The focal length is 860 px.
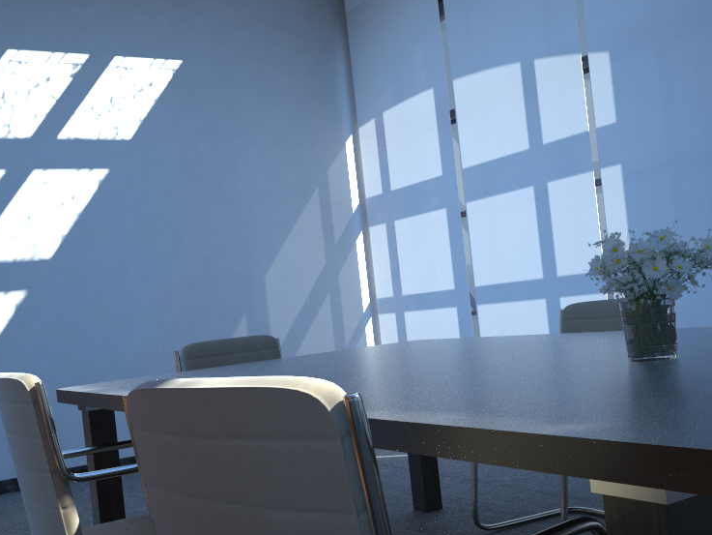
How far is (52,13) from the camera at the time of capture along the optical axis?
6237 mm

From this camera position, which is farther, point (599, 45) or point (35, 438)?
point (599, 45)

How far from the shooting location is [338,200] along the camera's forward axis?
7.42 meters

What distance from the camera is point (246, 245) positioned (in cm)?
690

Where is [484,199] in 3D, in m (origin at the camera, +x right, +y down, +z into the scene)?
(0.92, -0.48, 6.20)

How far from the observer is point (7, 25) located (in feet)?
19.8

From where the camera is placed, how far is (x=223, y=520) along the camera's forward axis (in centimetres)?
118

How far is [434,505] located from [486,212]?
2.68 metres

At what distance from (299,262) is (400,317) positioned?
37.6 inches

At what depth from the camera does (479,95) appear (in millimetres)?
6180

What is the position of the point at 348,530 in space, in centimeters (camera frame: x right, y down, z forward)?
(-1, 32, 103)

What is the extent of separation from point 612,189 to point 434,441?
4.26 m

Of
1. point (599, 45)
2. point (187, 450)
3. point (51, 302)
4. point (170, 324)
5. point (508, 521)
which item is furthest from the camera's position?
point (170, 324)

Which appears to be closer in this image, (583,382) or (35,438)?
(583,382)

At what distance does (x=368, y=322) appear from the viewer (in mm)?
7464

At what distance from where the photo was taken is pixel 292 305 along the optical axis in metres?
7.07

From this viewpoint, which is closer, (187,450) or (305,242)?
(187,450)

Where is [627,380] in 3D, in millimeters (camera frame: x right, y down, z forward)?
(509, 212, 1616)

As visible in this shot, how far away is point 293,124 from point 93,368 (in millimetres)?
2623

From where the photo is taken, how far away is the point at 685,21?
4.78m

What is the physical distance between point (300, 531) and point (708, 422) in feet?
1.74

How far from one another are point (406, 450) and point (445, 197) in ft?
17.4

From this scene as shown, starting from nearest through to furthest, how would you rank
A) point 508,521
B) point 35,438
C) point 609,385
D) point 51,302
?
point 609,385 < point 35,438 < point 508,521 < point 51,302
